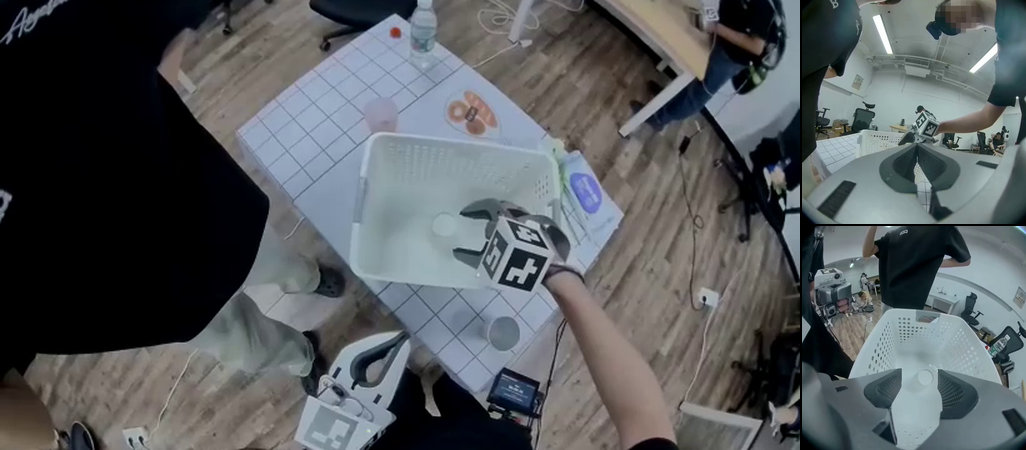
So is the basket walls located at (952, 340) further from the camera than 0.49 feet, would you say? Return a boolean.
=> true
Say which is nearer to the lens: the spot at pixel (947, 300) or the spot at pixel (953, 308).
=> spot at pixel (947, 300)
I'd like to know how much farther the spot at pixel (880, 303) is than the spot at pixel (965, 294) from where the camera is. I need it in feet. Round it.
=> 4
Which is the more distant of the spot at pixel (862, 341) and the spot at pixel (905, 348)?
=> spot at pixel (862, 341)
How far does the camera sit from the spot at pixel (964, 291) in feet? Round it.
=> 5
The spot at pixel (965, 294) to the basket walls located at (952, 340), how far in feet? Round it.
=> 8
